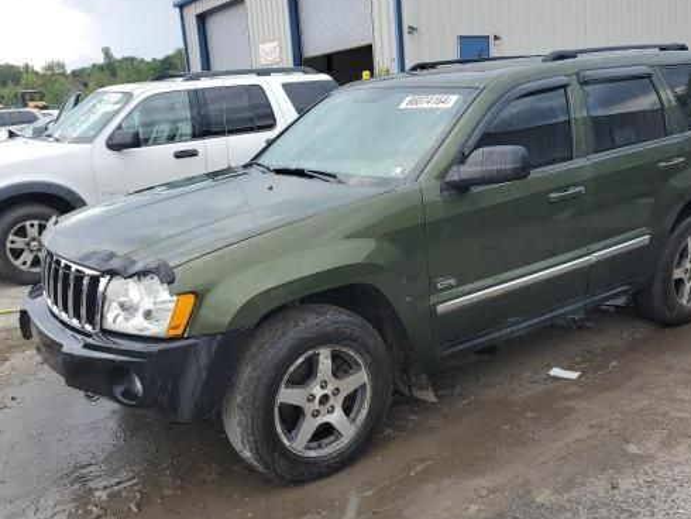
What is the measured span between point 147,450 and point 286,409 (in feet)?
3.13

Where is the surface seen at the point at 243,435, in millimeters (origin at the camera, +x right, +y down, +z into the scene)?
(-430, 739, 3177)

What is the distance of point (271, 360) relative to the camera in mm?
3155

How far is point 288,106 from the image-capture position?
8.29m

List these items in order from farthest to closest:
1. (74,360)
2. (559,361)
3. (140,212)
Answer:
1. (559,361)
2. (140,212)
3. (74,360)

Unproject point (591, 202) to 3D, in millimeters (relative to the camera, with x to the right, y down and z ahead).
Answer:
(1411, -327, 4297)

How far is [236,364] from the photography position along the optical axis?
314 cm

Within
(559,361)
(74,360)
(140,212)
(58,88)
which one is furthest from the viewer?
(58,88)

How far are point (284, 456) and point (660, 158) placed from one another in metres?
3.00

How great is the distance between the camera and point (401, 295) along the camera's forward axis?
355 centimetres

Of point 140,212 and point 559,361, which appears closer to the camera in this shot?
point 140,212

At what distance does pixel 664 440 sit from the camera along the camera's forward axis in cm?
359

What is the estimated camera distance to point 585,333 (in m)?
5.18

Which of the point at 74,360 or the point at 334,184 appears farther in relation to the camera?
the point at 334,184

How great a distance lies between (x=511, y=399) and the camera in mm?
4204

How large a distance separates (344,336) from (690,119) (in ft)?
9.97

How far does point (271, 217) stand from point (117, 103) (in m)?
5.03

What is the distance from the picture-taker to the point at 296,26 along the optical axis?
773 inches

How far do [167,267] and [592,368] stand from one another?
9.10 ft

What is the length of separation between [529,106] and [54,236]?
2.58m

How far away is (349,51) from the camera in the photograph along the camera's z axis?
64.2ft

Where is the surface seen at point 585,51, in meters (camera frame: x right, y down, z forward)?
(1.51, -1.30, 4.73)

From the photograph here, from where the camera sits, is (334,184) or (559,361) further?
(559,361)
